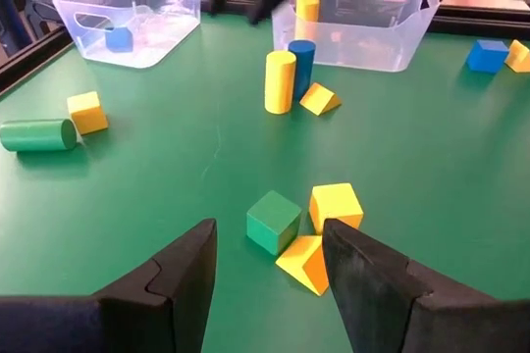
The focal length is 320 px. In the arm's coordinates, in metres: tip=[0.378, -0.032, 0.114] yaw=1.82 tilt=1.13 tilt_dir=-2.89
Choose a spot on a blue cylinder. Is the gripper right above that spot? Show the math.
Blue cylinder: at (301, 59)
Spot straight below the gripper: (265, 350)
Gap right in the image ≈ 0.049 m
Gap up in the image ≈ 0.263 m
Image right, in the arm's axes = (cos(yaw), sin(yaw)) = (cos(1.82), sin(1.82)) = (-0.247, 0.969)
Image up, in the arm's axes = (-sin(yaw), cos(yaw)) = (-0.969, -0.247)
Move = gap right · image right + gap up · image up = 0.049 · (-0.247, 0.969) + 0.263 · (-0.969, -0.247) = (-0.267, -0.017) m
New position = tip + move = (0.378, -0.032) + (-0.267, -0.017) = (0.111, -0.049) m
Distance to move = √((-0.267)² + (-0.017)²) = 0.268 m
Lined up (within 0.02 m)? 0.268 ≥ 0.02, so no
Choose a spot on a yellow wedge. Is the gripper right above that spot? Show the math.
Yellow wedge: at (304, 264)
Spot straight below the gripper: (265, 350)
Gap right in the image ≈ 0.028 m
Gap up in the image ≈ 0.046 m
Image right, in the arm's axes = (cos(yaw), sin(yaw)) = (cos(1.82), sin(1.82)) = (-0.247, 0.969)
Image up, in the arm's axes = (-sin(yaw), cos(yaw)) = (-0.969, -0.247)
Move = gap right · image right + gap up · image up = 0.028 · (-0.247, 0.969) + 0.046 · (-0.969, -0.247) = (-0.051, 0.016) m
New position = tip + move = (0.378, -0.032) + (-0.051, 0.016) = (0.327, -0.016) m
Distance to move = √((-0.051)² + 0.016²) = 0.053 m
Lined up (within 0.02 m)? 0.053 ≥ 0.02, so no
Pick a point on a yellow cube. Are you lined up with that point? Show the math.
Yellow cube: at (335, 204)
Spot straight below the gripper: (265, 350)
Gap right in the image ≈ 0.054 m
Gap up in the image ≈ 0.087 m
Image right, in the arm's axes = (cos(yaw), sin(yaw)) = (cos(1.82), sin(1.82)) = (-0.247, 0.969)
Image up, in the arm's axes = (-sin(yaw), cos(yaw)) = (-0.969, -0.247)
Move = gap right · image right + gap up · image up = 0.054 · (-0.247, 0.969) + 0.087 · (-0.969, -0.247) = (-0.098, 0.031) m
New position = tip + move = (0.378, -0.032) + (-0.098, 0.031) = (0.280, -0.001) m
Distance to move = √((-0.098)² + 0.031²) = 0.103 m
Lined up (within 0.02 m)? 0.103 ≥ 0.02, so no
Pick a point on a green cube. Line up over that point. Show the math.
Green cube: at (273, 221)
Spot straight below the gripper: (265, 350)
Gap right in the image ≈ 0.008 m
Gap up in the image ≈ 0.073 m
Image right, in the arm's axes = (cos(yaw), sin(yaw)) = (cos(1.82), sin(1.82)) = (-0.247, 0.969)
Image up, in the arm's axes = (-sin(yaw), cos(yaw)) = (-0.969, -0.247)
Move = gap right · image right + gap up · image up = 0.008 · (-0.247, 0.969) + 0.073 · (-0.969, -0.247) = (-0.073, -0.010) m
New position = tip + move = (0.378, -0.032) + (-0.073, -0.010) = (0.305, -0.042) m
Distance to move = √((-0.073)² + (-0.010)²) = 0.074 m
Already lined up (within 0.02 m)? 0.074 ≥ 0.02, so no
